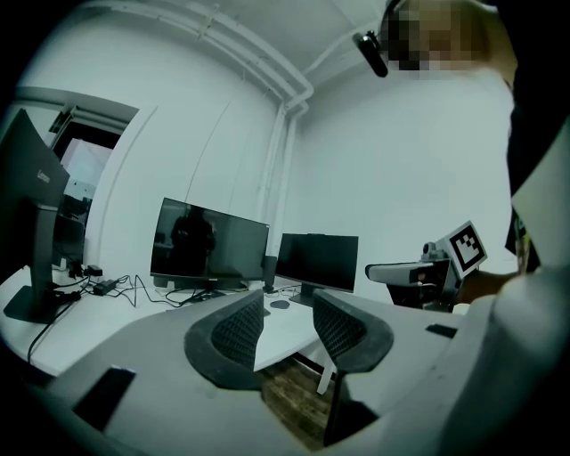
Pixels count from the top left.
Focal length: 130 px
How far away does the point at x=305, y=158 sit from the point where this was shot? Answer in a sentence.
The distance from the camera to the point at x=305, y=158 is 1458 millimeters.

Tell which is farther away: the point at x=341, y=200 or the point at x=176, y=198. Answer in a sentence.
Seen from the camera, of the point at x=341, y=200 and the point at x=176, y=198 the further one is the point at x=341, y=200.

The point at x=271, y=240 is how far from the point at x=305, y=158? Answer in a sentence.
A string stretched from the point at x=305, y=158 to the point at x=271, y=240 would measure 1027 millimeters.

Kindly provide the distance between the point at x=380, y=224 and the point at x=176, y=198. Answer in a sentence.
A string stretched from the point at x=380, y=224 to the point at x=176, y=198 would measure 1378 millimeters.

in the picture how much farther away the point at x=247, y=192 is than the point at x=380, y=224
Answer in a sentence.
Along the optical axis, the point at x=247, y=192 is offset behind the point at x=380, y=224 by 212 millimeters.

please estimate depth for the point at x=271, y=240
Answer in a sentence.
The point at x=271, y=240 appears at a camera distance of 1147 millimeters.

